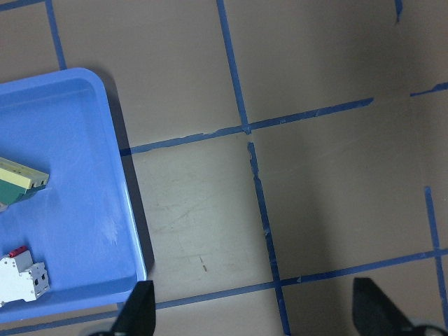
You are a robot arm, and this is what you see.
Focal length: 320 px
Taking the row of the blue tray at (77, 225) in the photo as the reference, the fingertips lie below it.
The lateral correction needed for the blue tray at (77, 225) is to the left.
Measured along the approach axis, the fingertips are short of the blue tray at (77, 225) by 31.4 centimetres.
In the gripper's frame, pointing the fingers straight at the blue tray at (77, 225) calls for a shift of 23.5 centimetres to the left and 6.2 centimetres down.
